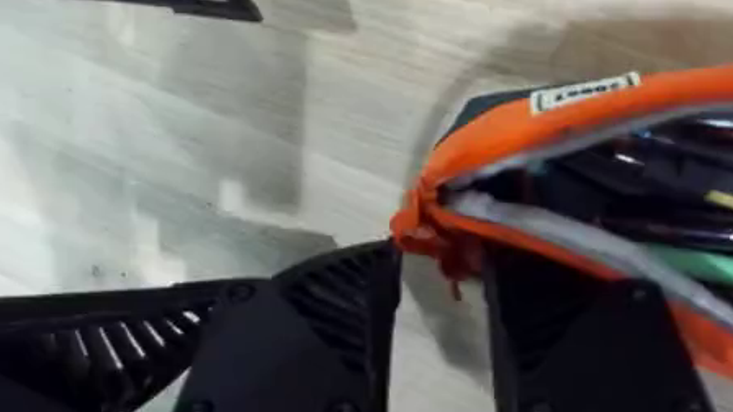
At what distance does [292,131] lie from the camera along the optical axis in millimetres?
289

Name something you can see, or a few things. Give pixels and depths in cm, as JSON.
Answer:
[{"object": "bag", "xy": [724, 161], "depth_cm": 18.9}]

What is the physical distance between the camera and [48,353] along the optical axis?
0.637 feet

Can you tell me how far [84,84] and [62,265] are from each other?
10.3 centimetres

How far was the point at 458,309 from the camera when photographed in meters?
0.276

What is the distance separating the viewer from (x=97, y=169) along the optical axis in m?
0.332

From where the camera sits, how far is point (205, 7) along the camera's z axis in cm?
19.5

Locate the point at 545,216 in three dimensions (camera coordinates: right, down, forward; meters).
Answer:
(0.057, 0.003, 0.184)

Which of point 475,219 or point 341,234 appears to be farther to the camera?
point 341,234

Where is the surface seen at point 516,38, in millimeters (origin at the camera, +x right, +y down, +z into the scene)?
(63, -70, 244)

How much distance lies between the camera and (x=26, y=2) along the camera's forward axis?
0.327 m

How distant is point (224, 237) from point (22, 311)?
0.125 metres

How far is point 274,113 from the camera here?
29.1 centimetres

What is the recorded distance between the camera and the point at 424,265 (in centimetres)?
27.7

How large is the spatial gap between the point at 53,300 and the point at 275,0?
0.515 feet

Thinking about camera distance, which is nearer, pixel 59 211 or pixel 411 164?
pixel 411 164

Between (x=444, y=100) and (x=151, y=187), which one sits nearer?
(x=444, y=100)

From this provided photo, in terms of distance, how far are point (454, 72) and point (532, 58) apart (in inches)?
1.34
